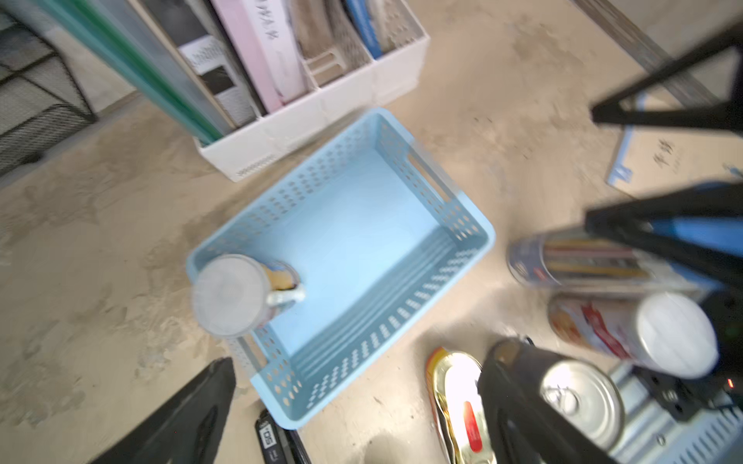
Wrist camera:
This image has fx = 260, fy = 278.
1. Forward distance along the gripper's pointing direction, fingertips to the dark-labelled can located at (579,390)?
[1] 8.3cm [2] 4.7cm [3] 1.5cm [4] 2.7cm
1
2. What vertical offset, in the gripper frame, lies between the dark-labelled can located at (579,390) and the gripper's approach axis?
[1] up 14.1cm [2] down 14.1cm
2
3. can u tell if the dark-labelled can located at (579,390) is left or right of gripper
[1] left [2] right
2
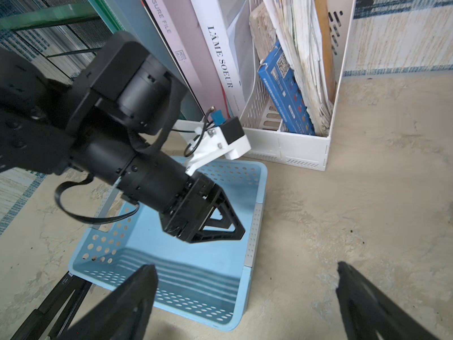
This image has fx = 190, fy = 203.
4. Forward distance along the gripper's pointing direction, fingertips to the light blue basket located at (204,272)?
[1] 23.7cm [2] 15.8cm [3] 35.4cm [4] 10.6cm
2
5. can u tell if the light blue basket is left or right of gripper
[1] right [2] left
2
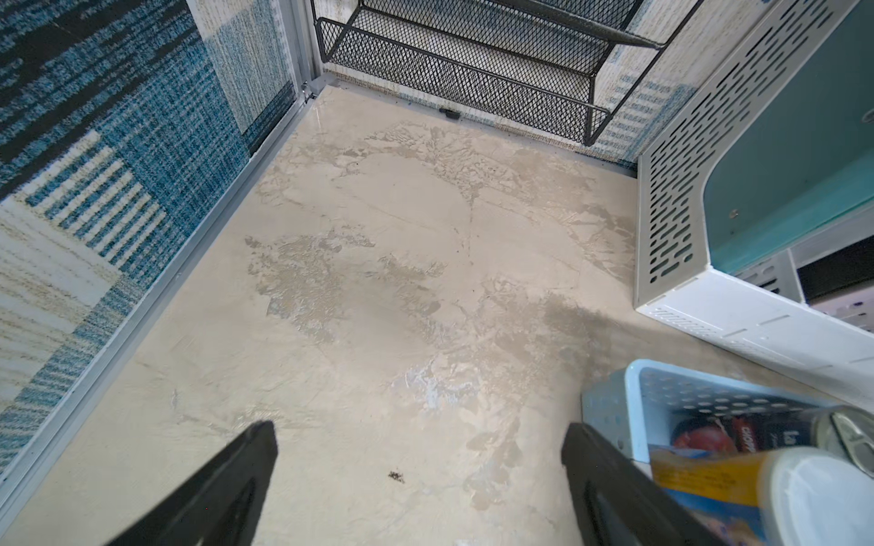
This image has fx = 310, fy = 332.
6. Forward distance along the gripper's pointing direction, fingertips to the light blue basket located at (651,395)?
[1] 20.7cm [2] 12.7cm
2
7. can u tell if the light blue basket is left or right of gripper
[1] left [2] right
2
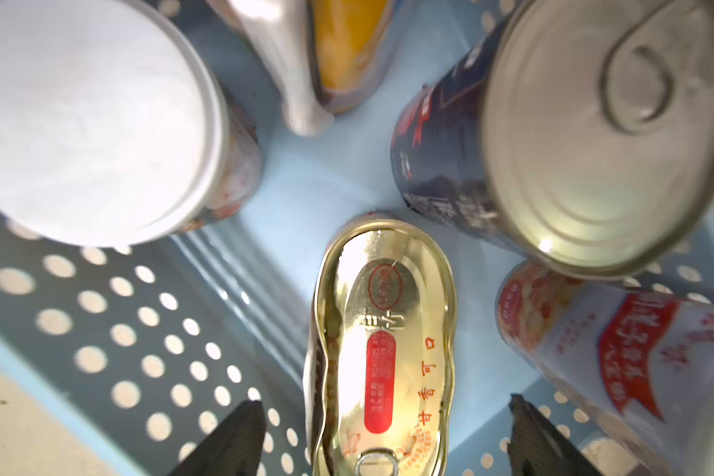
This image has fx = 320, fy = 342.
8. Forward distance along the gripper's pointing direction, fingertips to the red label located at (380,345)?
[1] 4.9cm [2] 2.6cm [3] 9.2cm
1
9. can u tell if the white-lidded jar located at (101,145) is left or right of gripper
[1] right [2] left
2
